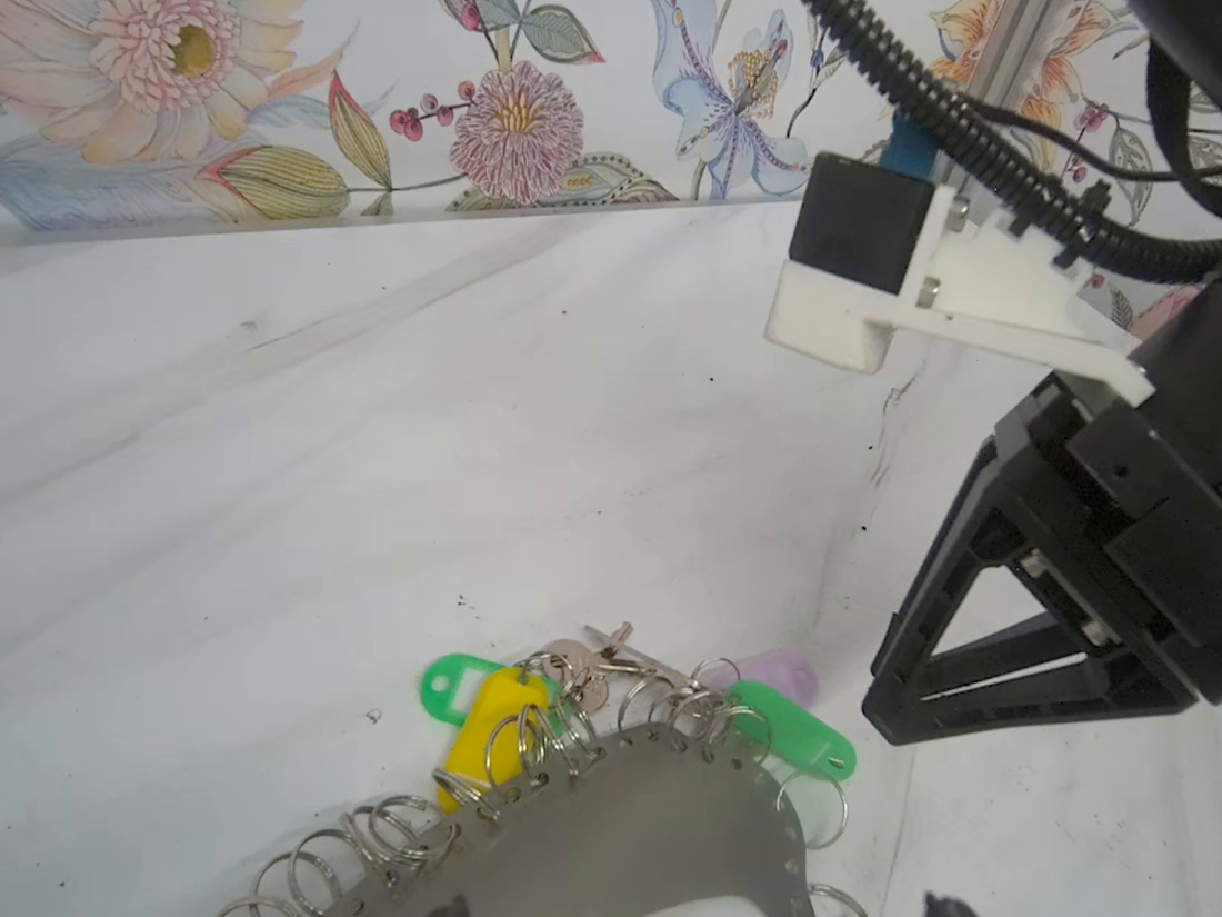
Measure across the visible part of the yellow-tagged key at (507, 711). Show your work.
True size ≈ 3.6 cm
Endpoints: (475, 782), (526, 673)
Apparent size = √((526 - 475)² + (782 - 673)²) = 120 px
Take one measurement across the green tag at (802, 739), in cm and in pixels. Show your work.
True size ≈ 5.0 cm
Endpoints: (729, 691), (852, 772)
Apparent size = √((852 - 729)² + (772 - 691)²) = 147 px
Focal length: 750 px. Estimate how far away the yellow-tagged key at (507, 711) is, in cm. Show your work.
Distance from the camera = focal length × true size / apparent size = 750 × 3.6 / 120 = 22.5 cm
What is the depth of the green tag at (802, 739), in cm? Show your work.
Distance from the camera = focal length × true size / apparent size = 750 × 5.0 / 147 = 25.5 cm
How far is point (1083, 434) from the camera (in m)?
0.149
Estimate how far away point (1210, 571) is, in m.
0.147
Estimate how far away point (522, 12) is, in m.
0.440
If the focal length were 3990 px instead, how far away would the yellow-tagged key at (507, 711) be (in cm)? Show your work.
Distance from the camera = focal length × true size / apparent size = 3990 × 3.6 / 120 = 119.7 cm
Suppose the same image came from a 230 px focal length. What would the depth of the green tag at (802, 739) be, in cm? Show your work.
Distance from the camera = focal length × true size / apparent size = 230 × 5.0 / 147 = 7.8 cm
